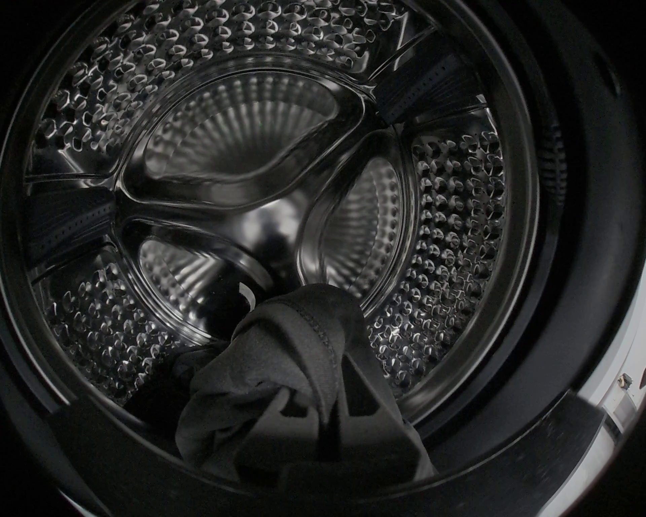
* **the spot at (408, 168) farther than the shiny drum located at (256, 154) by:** 7.1 centimetres
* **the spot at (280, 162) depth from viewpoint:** 20.4 centimetres
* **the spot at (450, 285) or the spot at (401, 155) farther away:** the spot at (401, 155)
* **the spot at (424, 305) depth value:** 26.2 centimetres
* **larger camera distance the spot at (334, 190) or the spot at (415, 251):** the spot at (415, 251)
